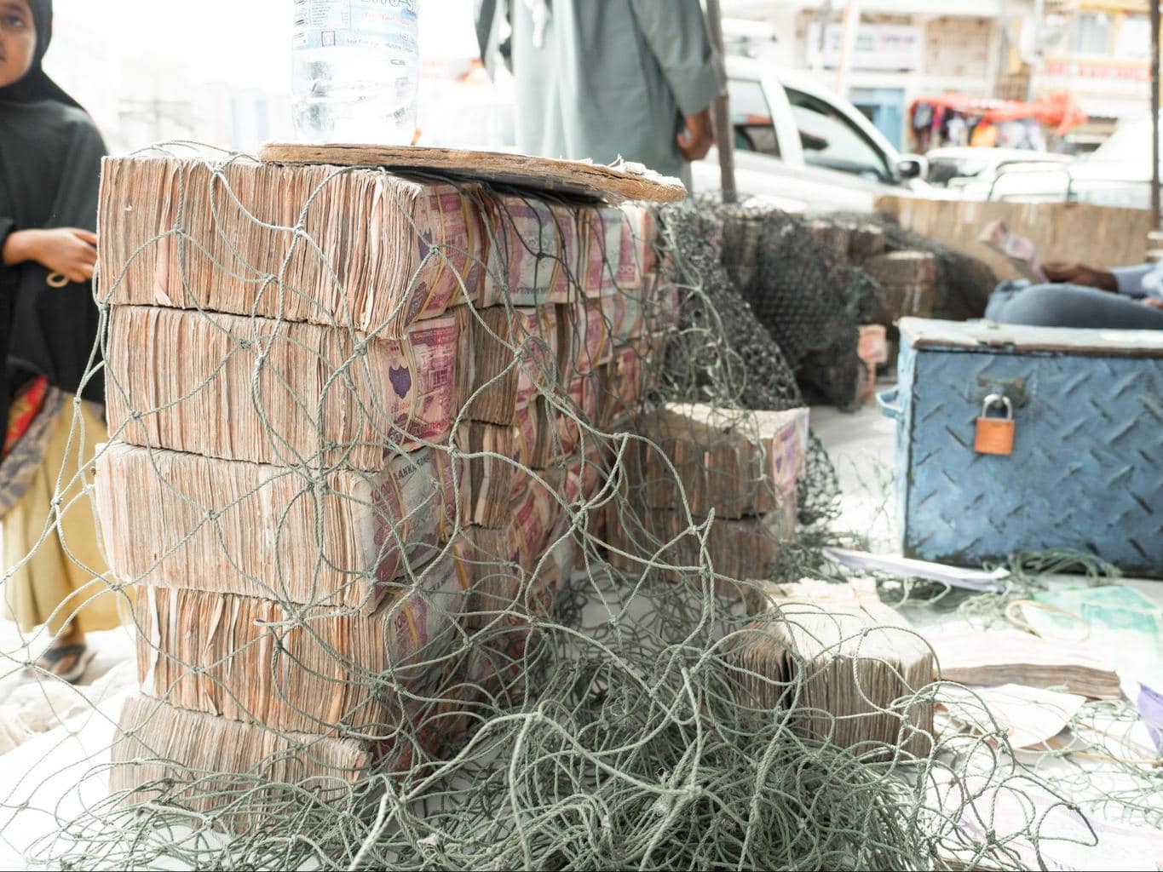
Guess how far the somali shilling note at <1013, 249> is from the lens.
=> Roughly 2.29 m from the viewpoint.
